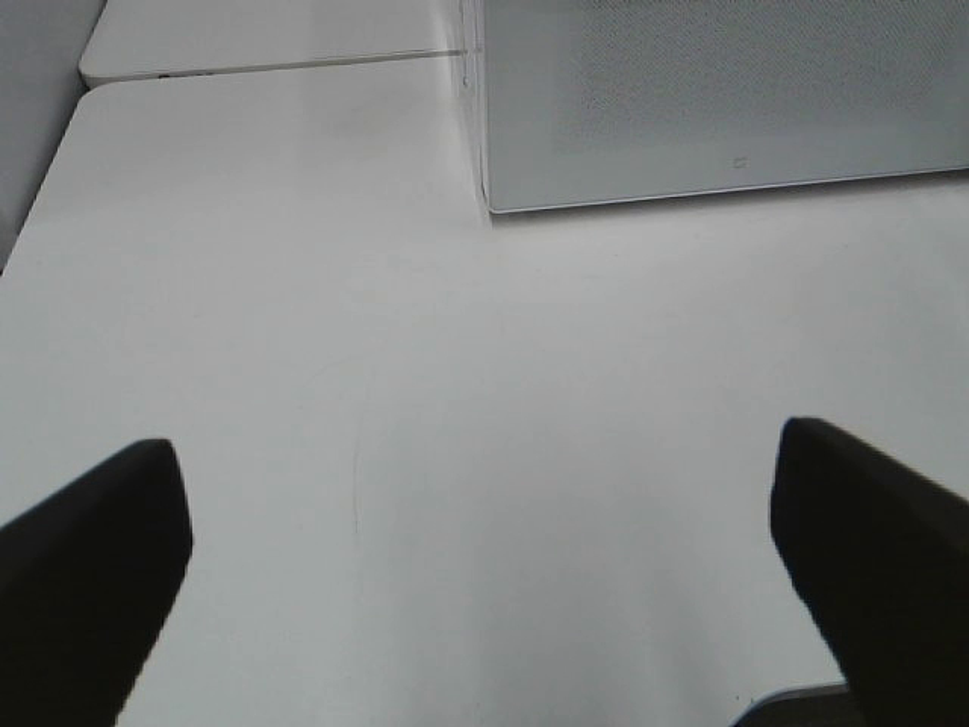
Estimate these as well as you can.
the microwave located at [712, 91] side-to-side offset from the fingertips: 14.7 cm to the right.
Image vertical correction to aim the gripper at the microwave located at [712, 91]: Up.
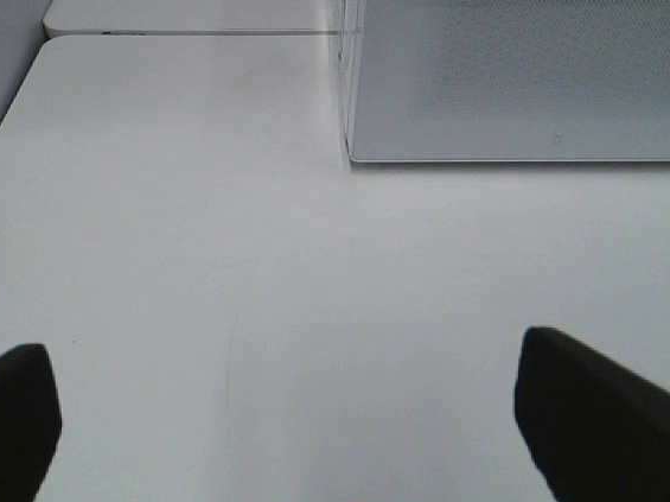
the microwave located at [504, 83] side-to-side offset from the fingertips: 17.5 cm to the right.
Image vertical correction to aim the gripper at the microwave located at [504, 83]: Up.
